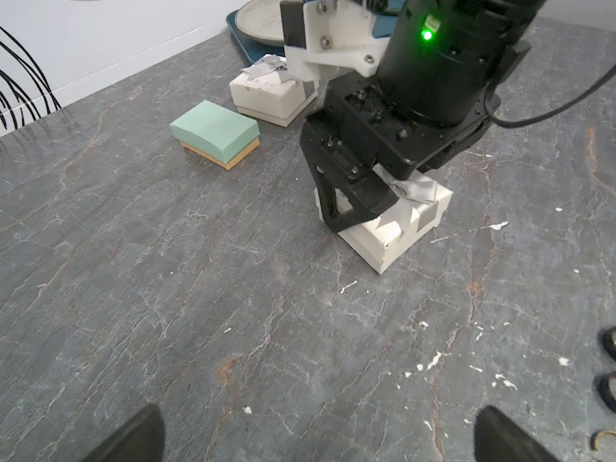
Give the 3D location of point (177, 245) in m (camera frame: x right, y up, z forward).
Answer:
(-0.112, -0.011, 0.281)

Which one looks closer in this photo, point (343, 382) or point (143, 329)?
point (343, 382)

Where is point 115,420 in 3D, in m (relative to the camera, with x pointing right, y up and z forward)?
(-0.118, -0.109, 0.202)

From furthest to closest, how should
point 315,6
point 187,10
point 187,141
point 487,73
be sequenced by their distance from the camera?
point 187,10 → point 187,141 → point 315,6 → point 487,73

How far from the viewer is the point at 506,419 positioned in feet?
0.273

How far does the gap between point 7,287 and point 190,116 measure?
0.692ft

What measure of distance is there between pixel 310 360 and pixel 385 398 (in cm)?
5.1

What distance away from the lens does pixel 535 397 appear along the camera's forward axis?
18.3 cm

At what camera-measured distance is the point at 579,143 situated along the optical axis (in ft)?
1.005

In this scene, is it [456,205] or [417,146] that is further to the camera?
[456,205]

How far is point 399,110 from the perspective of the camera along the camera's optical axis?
0.171 metres

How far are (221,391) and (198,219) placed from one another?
0.146 metres

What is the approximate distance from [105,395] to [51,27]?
46.3 cm

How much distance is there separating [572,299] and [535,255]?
37 mm

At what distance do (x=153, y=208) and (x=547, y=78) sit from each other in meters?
0.469

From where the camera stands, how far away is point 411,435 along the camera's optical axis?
0.587ft

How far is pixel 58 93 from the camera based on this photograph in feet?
1.544

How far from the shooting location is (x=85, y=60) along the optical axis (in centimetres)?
47.4

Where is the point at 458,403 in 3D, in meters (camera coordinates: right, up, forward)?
(0.090, -0.095, 0.186)

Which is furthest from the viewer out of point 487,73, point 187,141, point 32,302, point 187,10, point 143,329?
point 187,10

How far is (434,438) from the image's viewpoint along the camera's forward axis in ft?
0.581

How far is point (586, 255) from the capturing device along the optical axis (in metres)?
0.234

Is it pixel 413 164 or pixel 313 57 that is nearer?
pixel 413 164
